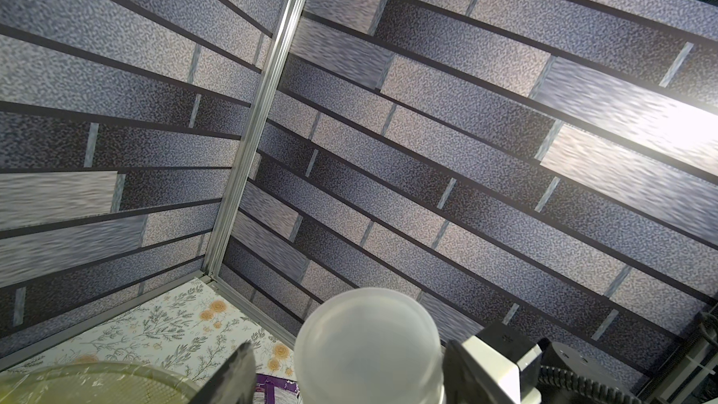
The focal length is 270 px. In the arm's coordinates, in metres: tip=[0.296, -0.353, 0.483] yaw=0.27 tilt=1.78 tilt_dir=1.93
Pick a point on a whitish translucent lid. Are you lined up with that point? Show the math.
Whitish translucent lid: pixel (367, 353)
Going straight down, the gripper lands at: (345, 352)
Gap right in the image ≈ 0.006 m
Gap up in the image ≈ -0.002 m
Image right, in the arm's axes = (cos(yaw), sin(yaw)) = (cos(0.27), sin(0.27)) = (0.964, 0.267)
Image up, in the arm's axes = (-sin(yaw), cos(yaw)) = (-0.267, 0.964)
Move = gap right × image right + gap up × image up = 0.006 × (0.964, 0.267) + (-0.002) × (-0.267, 0.964) = (0.006, 0.000) m
New position = tip + move = (0.296, -0.353) + (0.006, 0.000) = (0.302, -0.353) m
Distance to move = √(0.006² + 0.000²) = 0.006 m
Lined up (within 0.02 m)? 0.006 < 0.02, so yes
